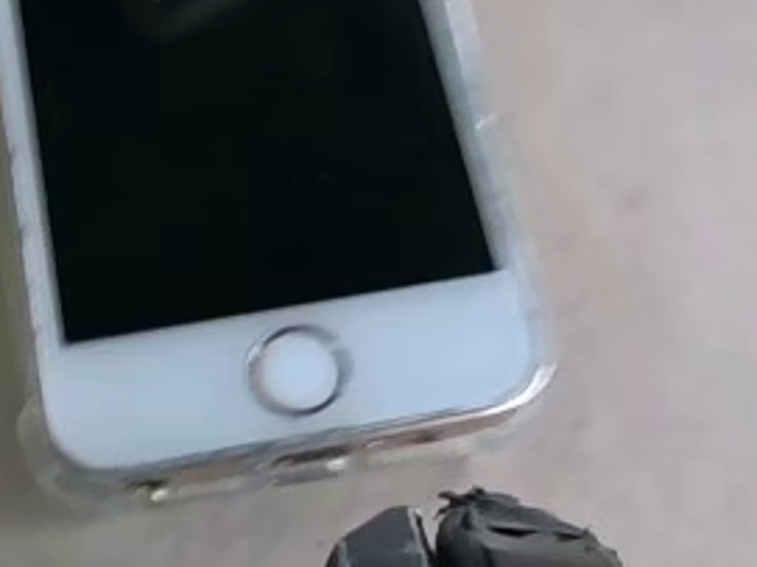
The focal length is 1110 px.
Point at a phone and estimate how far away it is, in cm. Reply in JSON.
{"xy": [272, 269], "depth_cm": 12.7}
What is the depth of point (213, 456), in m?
0.124
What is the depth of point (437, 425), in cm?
12.8
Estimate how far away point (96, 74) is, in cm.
13.1
